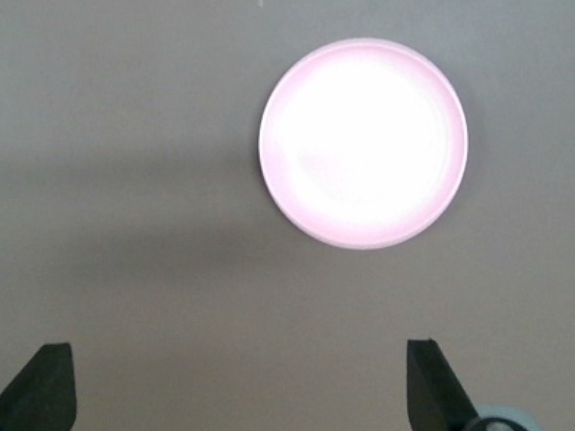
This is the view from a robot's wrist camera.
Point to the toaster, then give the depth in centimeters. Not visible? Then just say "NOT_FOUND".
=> NOT_FOUND
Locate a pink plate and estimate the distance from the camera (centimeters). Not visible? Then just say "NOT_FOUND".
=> (361,145), 54.9 centimetres
